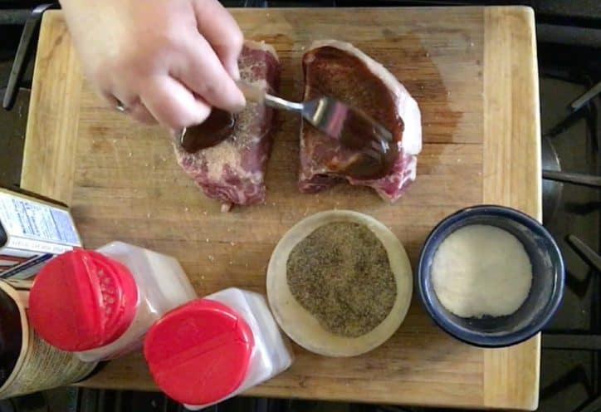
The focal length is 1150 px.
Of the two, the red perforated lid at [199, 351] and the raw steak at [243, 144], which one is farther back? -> The raw steak.
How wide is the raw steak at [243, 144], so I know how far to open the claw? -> 2.8 inches.
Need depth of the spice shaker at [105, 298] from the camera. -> 29.3 inches.
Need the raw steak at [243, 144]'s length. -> 5.0 inches.
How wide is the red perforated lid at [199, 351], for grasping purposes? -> 2.7 inches.
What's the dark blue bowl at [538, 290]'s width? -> 4.0 inches.
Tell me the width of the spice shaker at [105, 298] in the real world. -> 2.7 inches.
